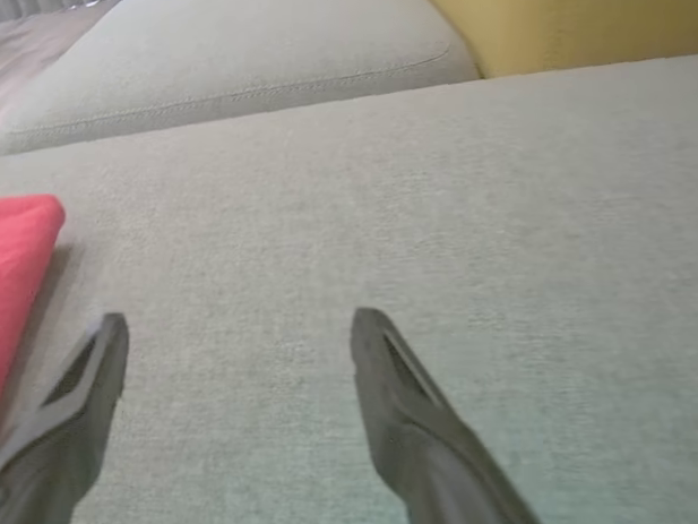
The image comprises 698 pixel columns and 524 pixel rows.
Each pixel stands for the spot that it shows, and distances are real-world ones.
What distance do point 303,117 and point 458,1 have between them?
447 millimetres

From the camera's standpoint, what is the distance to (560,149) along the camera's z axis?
0.942ft

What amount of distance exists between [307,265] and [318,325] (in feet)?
0.115

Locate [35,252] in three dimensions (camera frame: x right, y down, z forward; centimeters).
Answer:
(-13.2, -0.4, 21.6)

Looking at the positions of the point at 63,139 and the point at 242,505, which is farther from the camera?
the point at 63,139

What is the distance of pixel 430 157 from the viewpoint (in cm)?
29.1

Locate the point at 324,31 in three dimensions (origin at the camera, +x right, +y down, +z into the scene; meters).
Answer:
(-0.028, -0.249, 0.618)

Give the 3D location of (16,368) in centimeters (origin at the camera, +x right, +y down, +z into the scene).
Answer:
(-12.5, 4.0, 19.0)

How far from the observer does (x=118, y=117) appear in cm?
56.6

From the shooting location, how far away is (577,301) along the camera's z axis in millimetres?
202

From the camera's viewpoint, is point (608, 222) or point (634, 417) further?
point (608, 222)

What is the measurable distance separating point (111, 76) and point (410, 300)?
0.540 m

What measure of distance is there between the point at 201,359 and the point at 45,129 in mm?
503

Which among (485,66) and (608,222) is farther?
(485,66)

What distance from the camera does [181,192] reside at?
0.286 meters

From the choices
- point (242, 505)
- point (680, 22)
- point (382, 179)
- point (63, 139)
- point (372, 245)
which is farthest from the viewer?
point (63, 139)

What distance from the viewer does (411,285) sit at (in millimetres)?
212

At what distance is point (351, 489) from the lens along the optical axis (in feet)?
0.498

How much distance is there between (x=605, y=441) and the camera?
0.530ft

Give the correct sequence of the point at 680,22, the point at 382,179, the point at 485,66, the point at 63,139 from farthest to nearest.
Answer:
the point at 485,66, the point at 63,139, the point at 680,22, the point at 382,179

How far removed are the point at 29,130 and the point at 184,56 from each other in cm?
19.3

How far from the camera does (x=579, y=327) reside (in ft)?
0.632

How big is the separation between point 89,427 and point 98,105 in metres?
0.580
